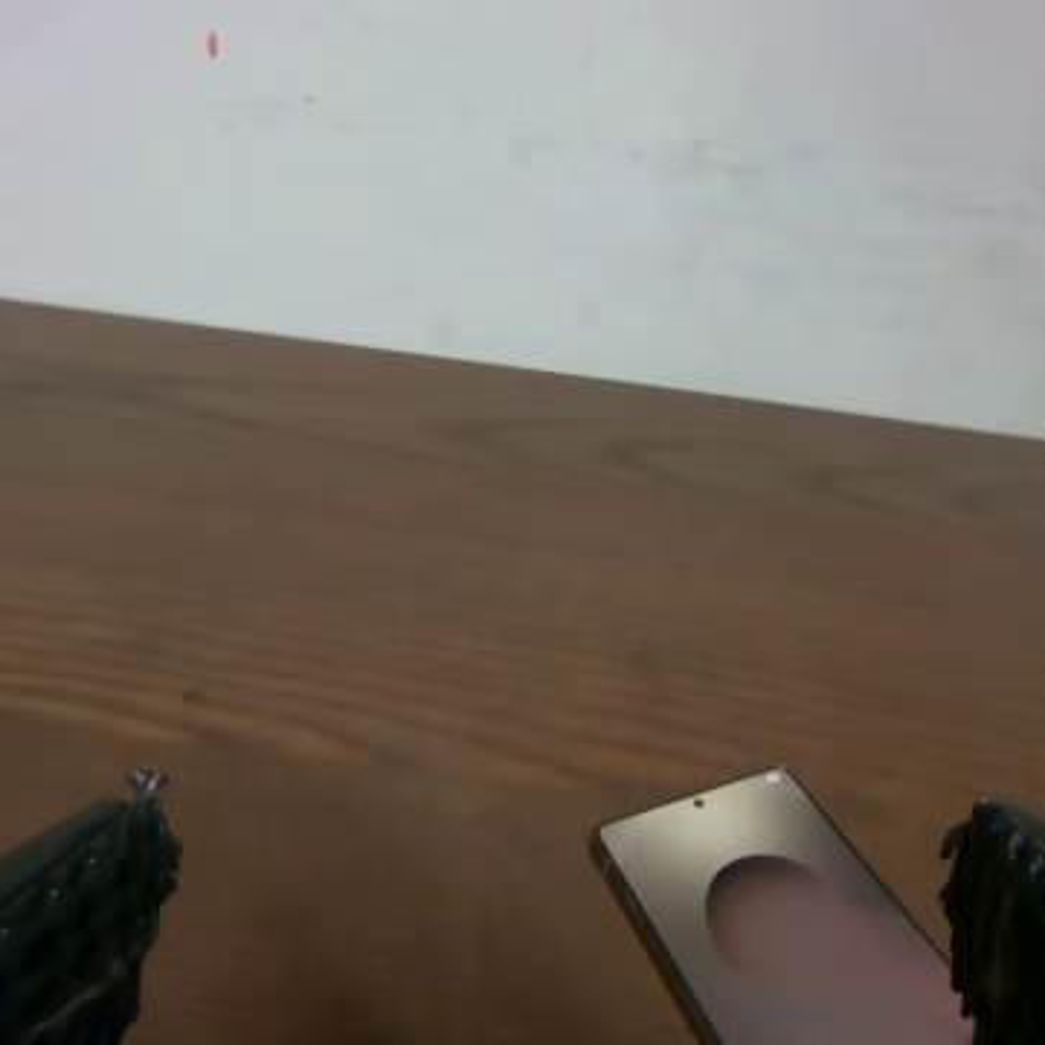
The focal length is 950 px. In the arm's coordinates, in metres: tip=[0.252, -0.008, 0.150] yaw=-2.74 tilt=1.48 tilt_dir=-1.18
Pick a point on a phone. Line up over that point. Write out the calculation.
Phone: at (796, 959)
Where the gripper would land: below the image
Gap right in the image ≈ 0.090 m
Gap up in the image ≈ 0.100 m
Image right, in the arm's axes = (cos(yaw), sin(yaw)) = (cos(-2.74), sin(-2.74)) = (-0.920, -0.391)
Image up, in the arm's axes = (-sin(yaw), cos(yaw)) = (0.391, -0.920)
Move = gap right × image right + gap up × image up = 0.090 × (-0.920, -0.391) + 0.100 × (0.391, -0.920) = (-0.044, -0.127) m
Target = tip + move = (0.252, -0.008) + (-0.044, -0.127) = (0.208, -0.135) m
Length of the move = √((-0.044)² + (-0.127)²) = 0.134 m
Lined up already (within 0.02 m)? 0.134 ≥ 0.02, so no
